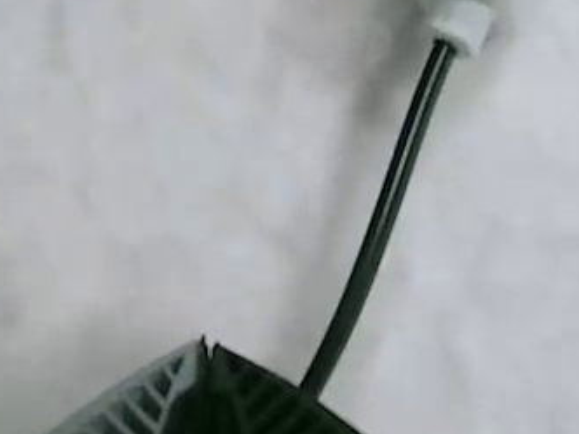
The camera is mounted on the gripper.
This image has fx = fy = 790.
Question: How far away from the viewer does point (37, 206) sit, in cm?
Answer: About 15.4 centimeters.

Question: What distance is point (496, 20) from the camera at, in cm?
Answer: Looks like 13.8 centimeters.

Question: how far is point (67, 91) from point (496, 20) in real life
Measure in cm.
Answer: It's about 8.3 centimeters.

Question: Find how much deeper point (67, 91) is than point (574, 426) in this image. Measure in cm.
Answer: Approximately 2.5 centimeters.

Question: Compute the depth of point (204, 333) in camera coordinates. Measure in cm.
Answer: The depth is 14.4 centimeters.

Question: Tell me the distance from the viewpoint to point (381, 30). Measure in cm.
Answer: It's roughly 14.7 centimeters from the lens.

